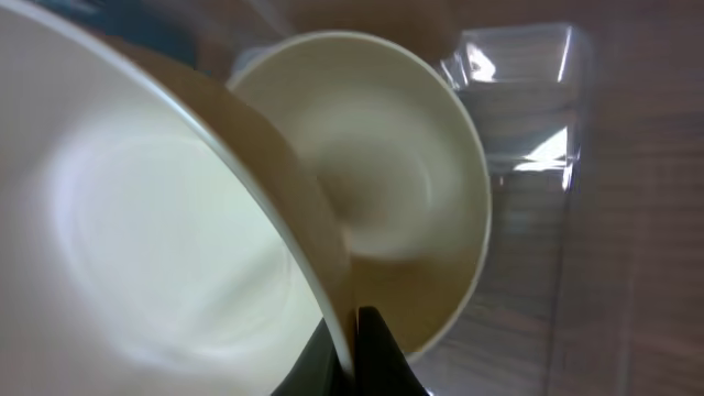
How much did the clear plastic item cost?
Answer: Can't tell from the photo.
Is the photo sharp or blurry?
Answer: Rather blurry.
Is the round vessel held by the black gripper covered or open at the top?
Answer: It is open at the top.
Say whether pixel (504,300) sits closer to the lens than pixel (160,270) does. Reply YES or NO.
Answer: NO.
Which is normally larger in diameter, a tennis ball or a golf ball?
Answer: A tennis ball is larger than a golf ball.
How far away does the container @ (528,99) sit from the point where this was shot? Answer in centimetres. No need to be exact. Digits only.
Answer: 20
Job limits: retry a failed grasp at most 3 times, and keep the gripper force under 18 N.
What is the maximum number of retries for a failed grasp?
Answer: A failed grasp may be retried at most 3 times.
